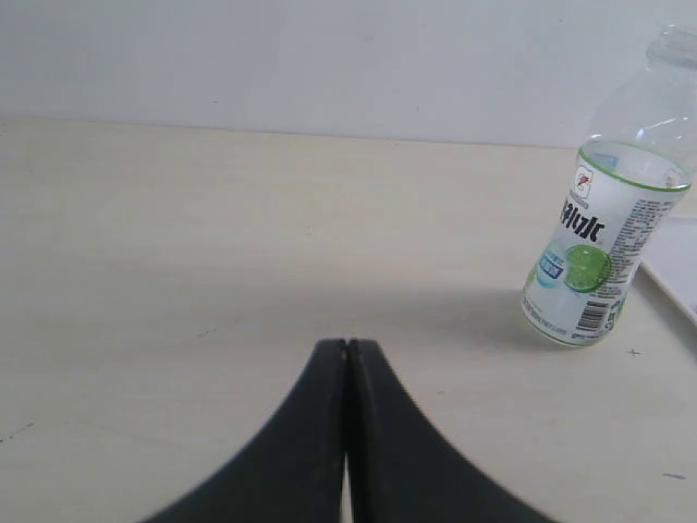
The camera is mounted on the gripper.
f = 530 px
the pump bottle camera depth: no pump bottle in view
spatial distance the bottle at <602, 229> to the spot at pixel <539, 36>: 37.6cm
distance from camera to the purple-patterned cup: not in the image
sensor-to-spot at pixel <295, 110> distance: 67.3cm
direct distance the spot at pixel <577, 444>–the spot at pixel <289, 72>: 49.6cm
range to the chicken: chicken not found
